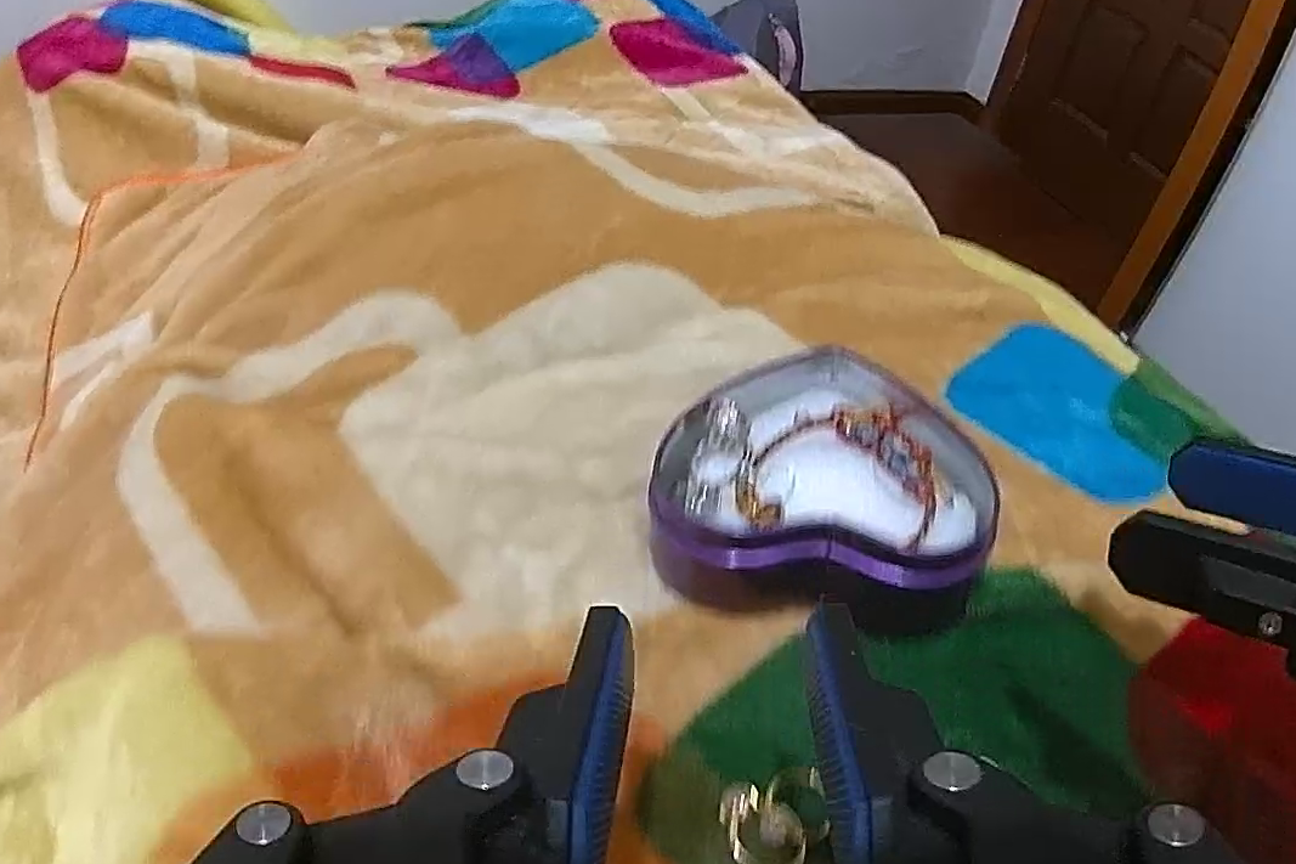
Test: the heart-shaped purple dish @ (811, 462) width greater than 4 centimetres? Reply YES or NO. YES
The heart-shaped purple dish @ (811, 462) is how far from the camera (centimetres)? approximately 23.6 centimetres
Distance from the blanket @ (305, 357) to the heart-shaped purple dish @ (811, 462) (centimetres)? approximately 19.0 centimetres
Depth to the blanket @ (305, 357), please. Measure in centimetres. approximately 24.9 centimetres
